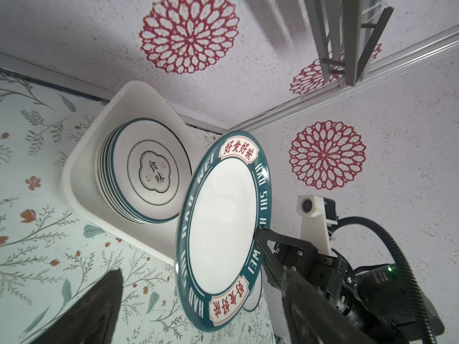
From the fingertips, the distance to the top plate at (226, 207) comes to 10.4 cm.
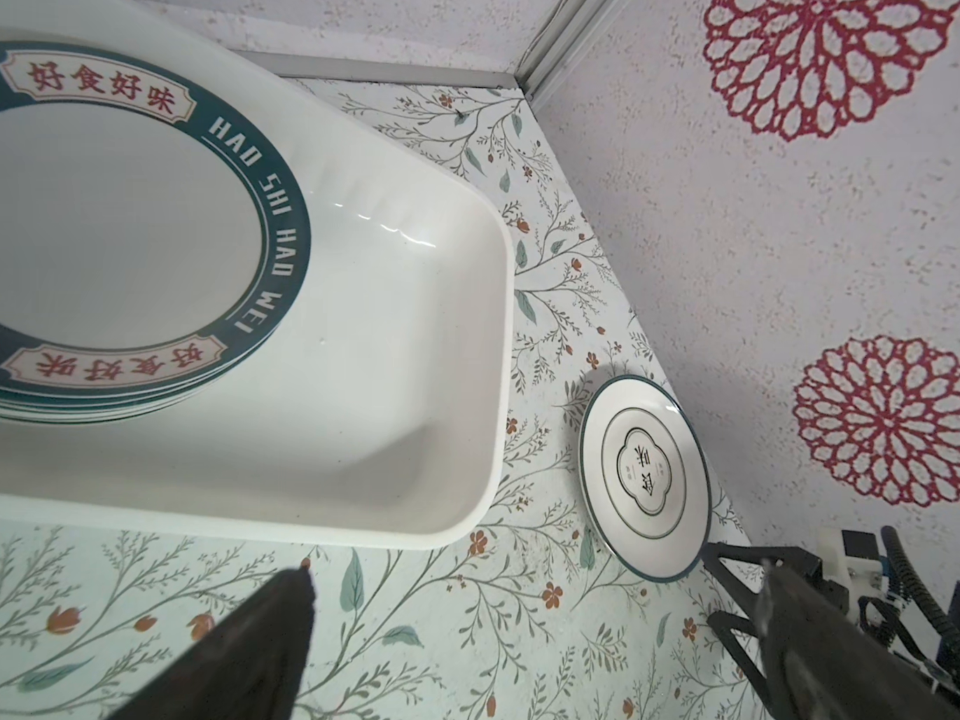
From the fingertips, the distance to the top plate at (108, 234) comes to 27.5 cm.
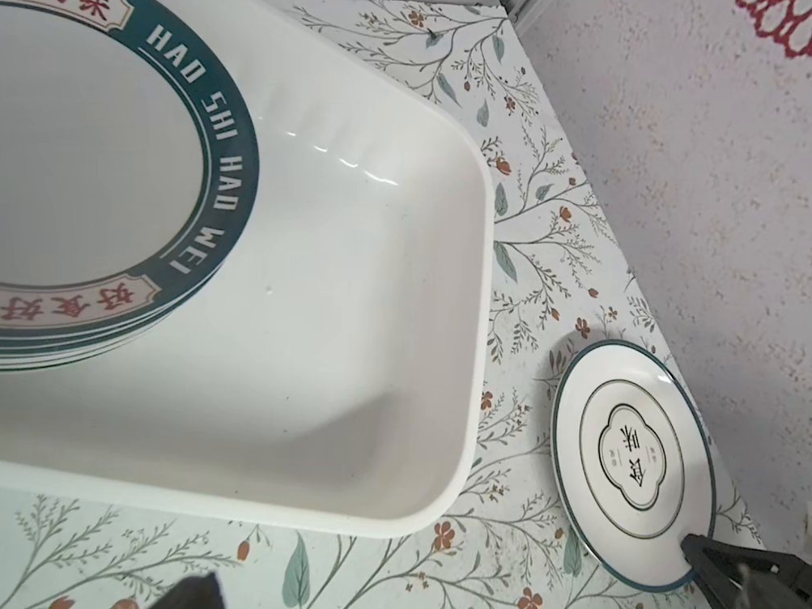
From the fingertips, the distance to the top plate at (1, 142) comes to 27.1 cm.
